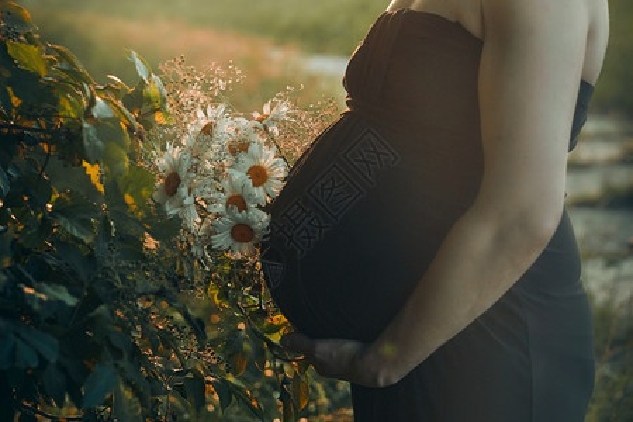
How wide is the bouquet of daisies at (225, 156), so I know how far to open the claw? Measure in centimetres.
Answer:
20.1
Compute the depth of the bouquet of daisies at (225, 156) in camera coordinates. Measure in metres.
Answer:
1.525
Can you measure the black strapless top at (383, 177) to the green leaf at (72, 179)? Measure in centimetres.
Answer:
38.5
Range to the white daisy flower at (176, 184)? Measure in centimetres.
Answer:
150.7
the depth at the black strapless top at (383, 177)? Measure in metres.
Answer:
1.430
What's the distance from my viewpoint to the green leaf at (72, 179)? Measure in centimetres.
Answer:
140.0
